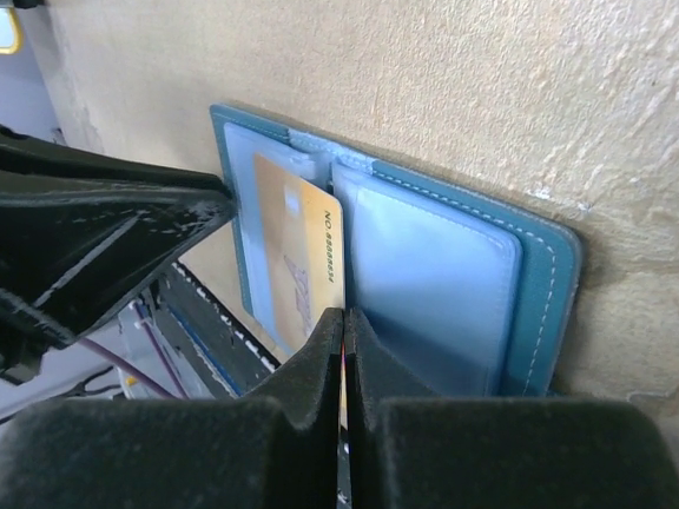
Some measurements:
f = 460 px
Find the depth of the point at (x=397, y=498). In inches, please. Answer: 1.2 in from the camera.
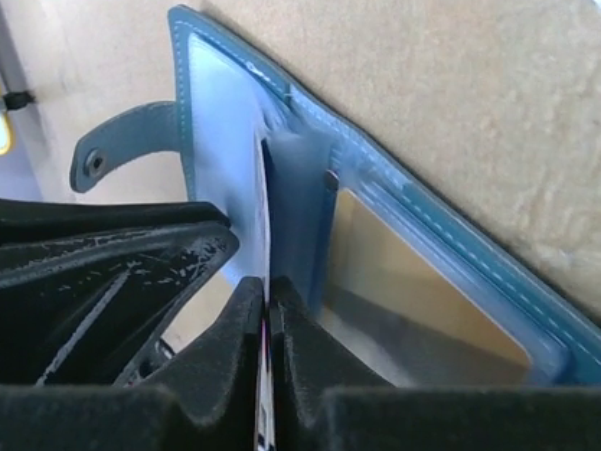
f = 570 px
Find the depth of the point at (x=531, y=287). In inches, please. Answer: 3.9 in from the camera.
